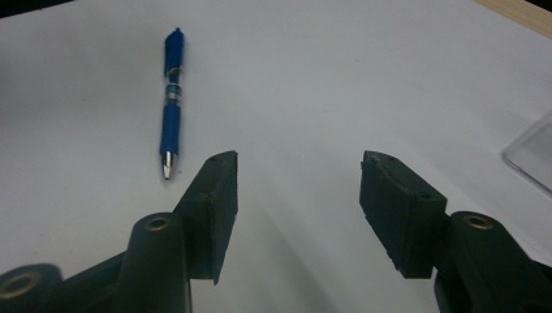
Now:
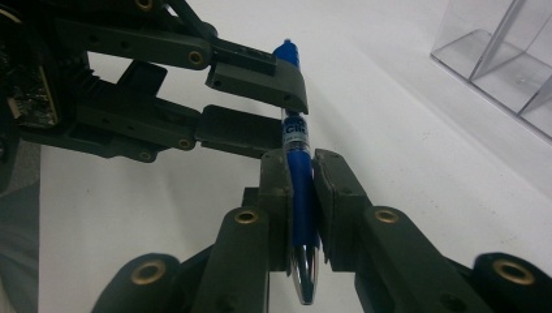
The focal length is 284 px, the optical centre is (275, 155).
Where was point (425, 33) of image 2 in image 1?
[482, 121]
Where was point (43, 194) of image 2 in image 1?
out of view
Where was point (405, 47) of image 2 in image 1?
[466, 144]
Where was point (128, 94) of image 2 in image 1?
moved
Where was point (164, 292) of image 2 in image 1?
on the gripper
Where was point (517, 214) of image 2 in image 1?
out of view
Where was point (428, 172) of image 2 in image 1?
out of view
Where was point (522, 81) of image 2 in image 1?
out of view
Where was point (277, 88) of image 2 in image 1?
moved
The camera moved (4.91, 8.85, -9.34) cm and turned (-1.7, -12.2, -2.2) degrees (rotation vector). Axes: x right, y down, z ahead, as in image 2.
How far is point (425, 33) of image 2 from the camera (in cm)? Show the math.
Same point in image 1: (482, 121)
Lens distortion: small
Corrected for the turn = (482, 121) rotated by (1.7, 12.2, 2.2) degrees = (597, 115)
Shift in x = 597 - 425 = 172 px
Pixels from centre = 597 - 275 = 322 px
Depth = (focal length * move right - pixels from centre * move ahead) / shift = (284 * 4.91 - 322 * (-9.34)) / 172 = (1394.44 - (-3007.48)) / 172 = 4401.92 / 172 = 25.6 cm
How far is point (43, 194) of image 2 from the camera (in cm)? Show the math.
Same point in image 1: out of view, so can't triangulate
Depth: about 22.1 cm
